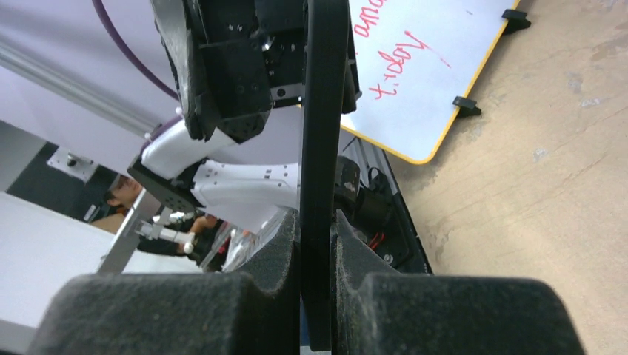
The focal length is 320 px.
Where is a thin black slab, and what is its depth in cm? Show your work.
Position in the image: (323, 111)
Endpoints: (300, 173), (335, 175)
Size in the image = √((335 - 300)² + (175 - 173)²) = 35 px
Physical size ≈ 1.1 cm
Distance from the camera = focal length × physical size / size in the image = 320 × 1.1 / 35 = 10.1 cm
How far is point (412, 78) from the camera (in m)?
0.49
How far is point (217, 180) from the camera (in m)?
0.50
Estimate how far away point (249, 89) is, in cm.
22.2
